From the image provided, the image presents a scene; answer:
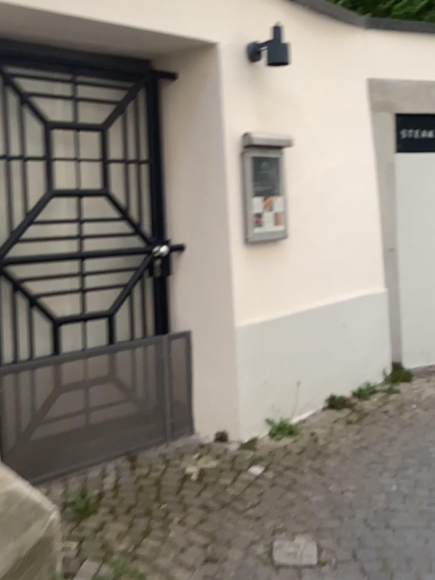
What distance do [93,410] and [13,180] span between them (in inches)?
47.0

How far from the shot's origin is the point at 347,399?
4.72m

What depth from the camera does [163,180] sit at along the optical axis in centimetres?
418

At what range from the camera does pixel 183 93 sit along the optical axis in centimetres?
399

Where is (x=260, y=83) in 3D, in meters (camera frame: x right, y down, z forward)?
(0.24, -1.17, 4.17)

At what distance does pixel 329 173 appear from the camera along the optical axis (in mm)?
4785

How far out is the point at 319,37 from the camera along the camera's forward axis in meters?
4.77

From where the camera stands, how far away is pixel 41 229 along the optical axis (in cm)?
363

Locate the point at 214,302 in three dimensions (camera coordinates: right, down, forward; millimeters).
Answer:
(-14, 65, 4015)

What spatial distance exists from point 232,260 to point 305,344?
836 mm

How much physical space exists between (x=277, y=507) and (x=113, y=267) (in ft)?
4.87

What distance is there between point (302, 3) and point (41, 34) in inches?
76.1

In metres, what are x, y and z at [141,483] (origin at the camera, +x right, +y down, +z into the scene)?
(-0.35, 0.88, 3.51)

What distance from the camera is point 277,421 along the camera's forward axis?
14.0 ft

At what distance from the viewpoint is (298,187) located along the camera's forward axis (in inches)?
178

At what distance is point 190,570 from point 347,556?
1.95ft

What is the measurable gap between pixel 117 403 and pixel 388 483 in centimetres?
137

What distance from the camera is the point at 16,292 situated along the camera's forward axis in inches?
139
